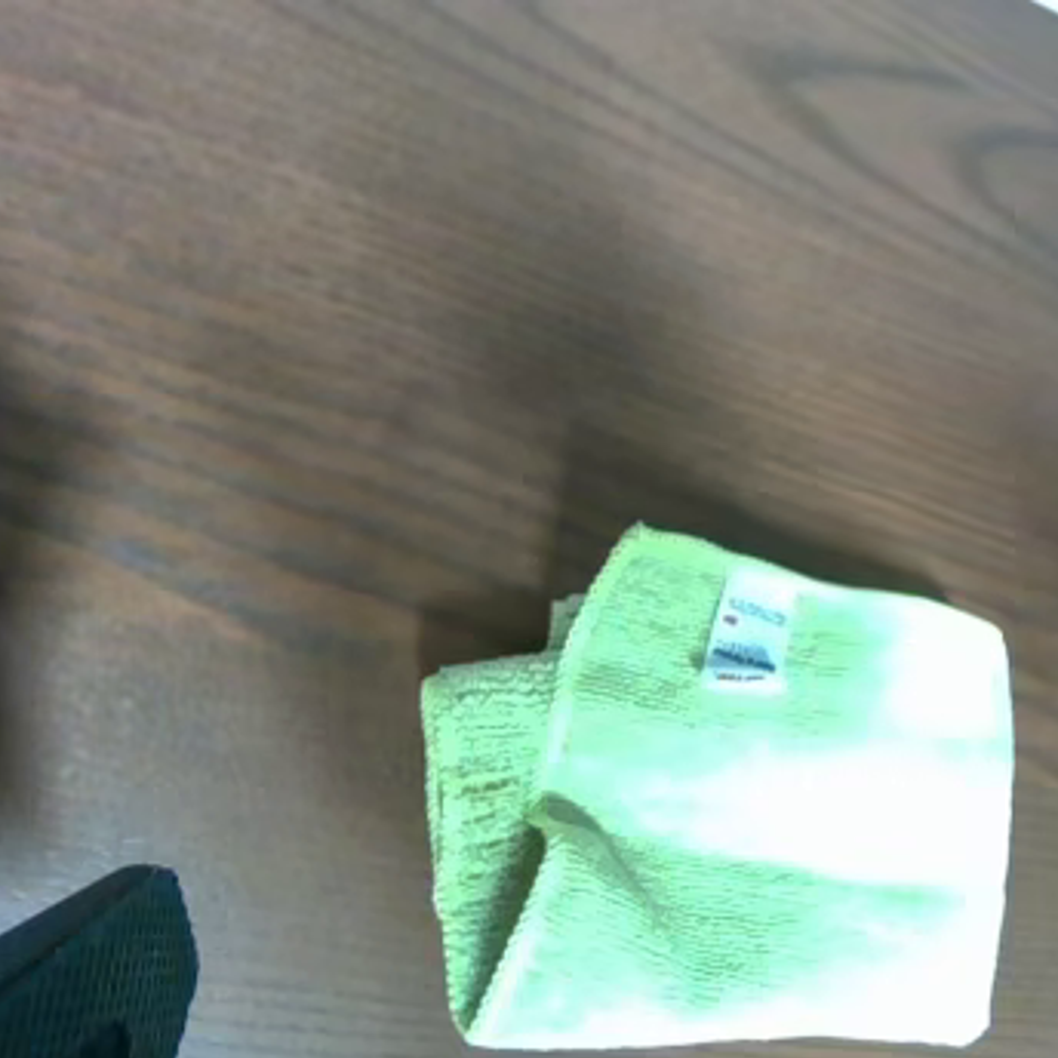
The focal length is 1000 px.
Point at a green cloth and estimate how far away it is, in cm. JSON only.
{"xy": [721, 847], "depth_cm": 25.2}
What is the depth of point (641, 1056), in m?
0.27
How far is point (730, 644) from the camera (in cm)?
25.7
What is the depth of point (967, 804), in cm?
27.5
